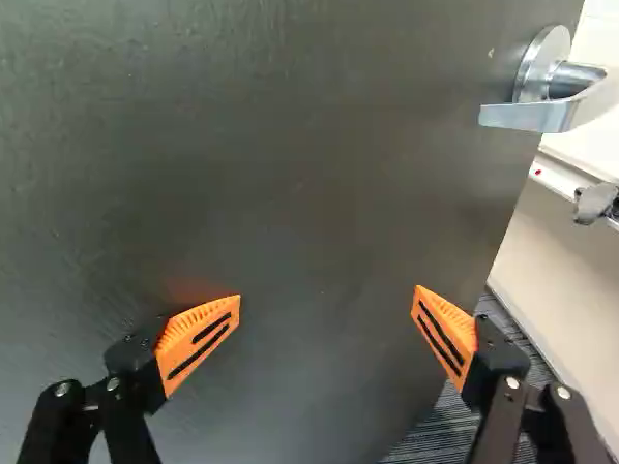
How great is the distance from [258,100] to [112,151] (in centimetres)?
6.5

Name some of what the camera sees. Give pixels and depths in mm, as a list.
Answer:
- metal handle (554, 92): 210 mm

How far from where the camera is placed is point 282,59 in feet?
0.382

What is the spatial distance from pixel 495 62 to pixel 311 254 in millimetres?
205

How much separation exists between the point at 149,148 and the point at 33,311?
0.087 m

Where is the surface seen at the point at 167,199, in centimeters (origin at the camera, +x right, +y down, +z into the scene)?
(-6.3, -1.4, 11.1)

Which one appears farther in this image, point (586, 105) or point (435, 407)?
point (435, 407)

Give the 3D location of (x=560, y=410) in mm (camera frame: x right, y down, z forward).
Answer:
(95, 68, 86)

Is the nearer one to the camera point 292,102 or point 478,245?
point 292,102

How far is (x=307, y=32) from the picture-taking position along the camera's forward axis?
4.59 inches

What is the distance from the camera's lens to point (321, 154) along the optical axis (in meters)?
0.148

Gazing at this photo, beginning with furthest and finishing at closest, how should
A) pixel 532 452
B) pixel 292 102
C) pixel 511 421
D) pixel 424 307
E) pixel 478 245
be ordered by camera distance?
pixel 532 452
pixel 478 245
pixel 424 307
pixel 292 102
pixel 511 421

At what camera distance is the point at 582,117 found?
0.167 m

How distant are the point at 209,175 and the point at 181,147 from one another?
16 mm

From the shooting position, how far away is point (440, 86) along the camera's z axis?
170 millimetres

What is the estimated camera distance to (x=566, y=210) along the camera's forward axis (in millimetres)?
807

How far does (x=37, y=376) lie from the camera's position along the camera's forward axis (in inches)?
4.73

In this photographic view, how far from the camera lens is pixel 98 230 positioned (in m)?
0.110
